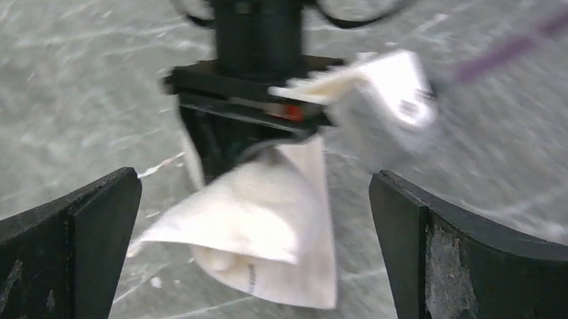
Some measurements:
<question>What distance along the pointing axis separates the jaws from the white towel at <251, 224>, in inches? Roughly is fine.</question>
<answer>1</answer>
